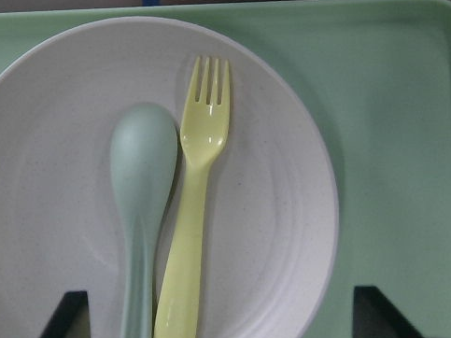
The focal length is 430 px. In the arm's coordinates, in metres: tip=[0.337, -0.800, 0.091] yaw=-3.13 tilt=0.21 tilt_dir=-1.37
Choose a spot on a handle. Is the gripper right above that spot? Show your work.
Handle: at (176, 318)
Spot straight below the gripper: (215, 261)
Error right in the picture ≈ -0.021 m
Error up in the picture ≈ -0.028 m
Picture right, in the arm's axes = (cos(yaw), sin(yaw)) = (cos(-3.13), sin(-3.13)) = (-1.000, -0.012)
Picture up, in the arm's axes = (-sin(yaw), cos(yaw)) = (0.012, -1.000)
Move = error right × picture right + error up × picture up = -0.021 × (-1.000, -0.012) + (-0.028) × (0.012, -1.000) = (0.021, 0.028) m
Goal = tip + move = (0.337, -0.800) + (0.021, 0.028) = (0.358, -0.772) m
Length of the move = √(0.021² + 0.028²) = 0.035 m
Lined up (within 0.02 m)? 0.035 ≥ 0.02, so no
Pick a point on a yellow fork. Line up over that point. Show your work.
Yellow fork: at (205, 118)
Spot straight below the gripper: (215, 261)
Error right in the picture ≈ -0.003 m
Error up in the picture ≈ 0.079 m
Picture right, in the arm's axes = (cos(yaw), sin(yaw)) = (cos(-3.13), sin(-3.13)) = (-1.000, -0.012)
Picture up, in the arm's axes = (-sin(yaw), cos(yaw)) = (0.012, -1.000)
Move = error right × picture right + error up × picture up = -0.003 × (-1.000, -0.012) + 0.079 × (0.012, -1.000) = (0.004, -0.079) m
Goal = tip + move = (0.337, -0.800) + (0.004, -0.079) = (0.341, -0.879) m
Length of the move = √(0.004² + (-0.079)²) = 0.079 m
Already lined up (within 0.02 m)? 0.079 ≥ 0.02, so no
